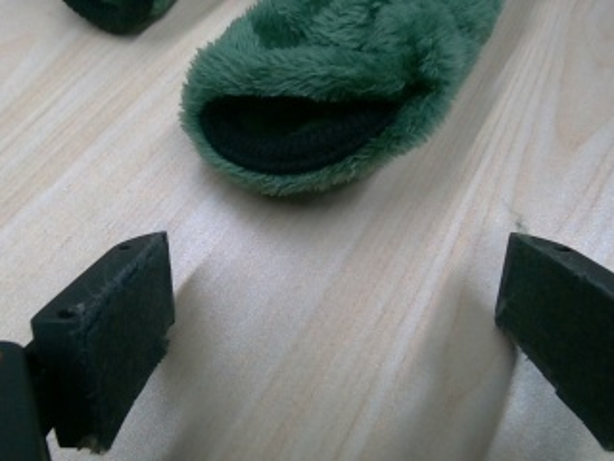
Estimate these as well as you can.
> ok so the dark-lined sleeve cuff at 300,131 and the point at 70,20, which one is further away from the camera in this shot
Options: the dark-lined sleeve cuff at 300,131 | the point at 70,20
the point at 70,20
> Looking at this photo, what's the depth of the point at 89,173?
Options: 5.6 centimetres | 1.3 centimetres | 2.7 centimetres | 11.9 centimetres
11.9 centimetres
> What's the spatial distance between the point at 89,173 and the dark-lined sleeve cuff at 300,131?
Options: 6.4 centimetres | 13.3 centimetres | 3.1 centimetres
6.4 centimetres
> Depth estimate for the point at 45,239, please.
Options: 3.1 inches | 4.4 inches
4.4 inches
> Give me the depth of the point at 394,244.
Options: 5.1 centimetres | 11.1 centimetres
11.1 centimetres
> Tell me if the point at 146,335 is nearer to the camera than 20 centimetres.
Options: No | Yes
Yes
